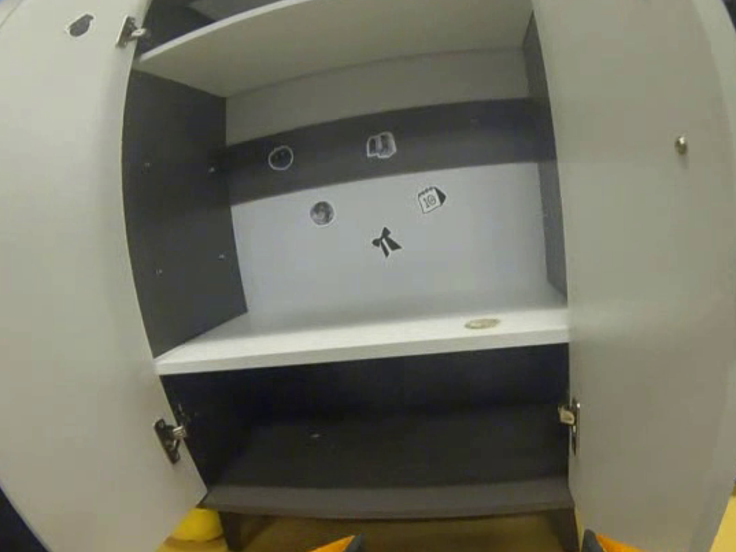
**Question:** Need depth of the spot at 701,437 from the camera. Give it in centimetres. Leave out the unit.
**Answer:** 11.2

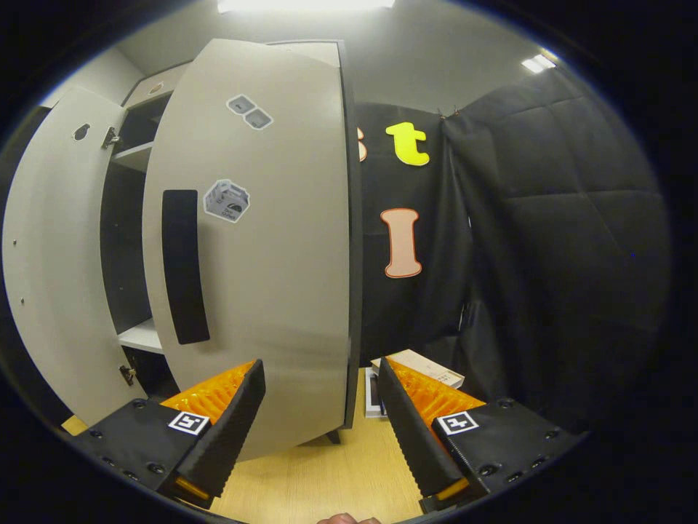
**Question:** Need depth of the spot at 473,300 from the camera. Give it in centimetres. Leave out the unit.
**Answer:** 92.4

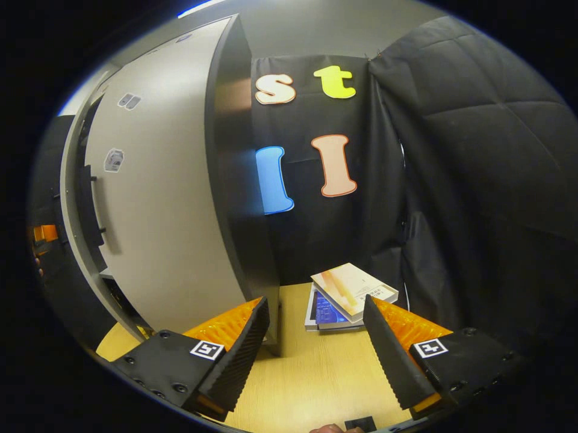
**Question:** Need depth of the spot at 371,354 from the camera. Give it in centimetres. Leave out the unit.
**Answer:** 33.7

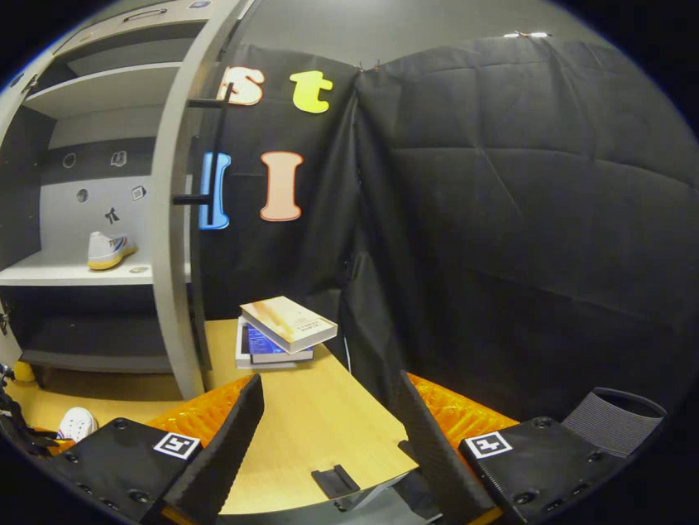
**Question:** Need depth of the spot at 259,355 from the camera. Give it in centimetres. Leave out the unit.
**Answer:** 60.7

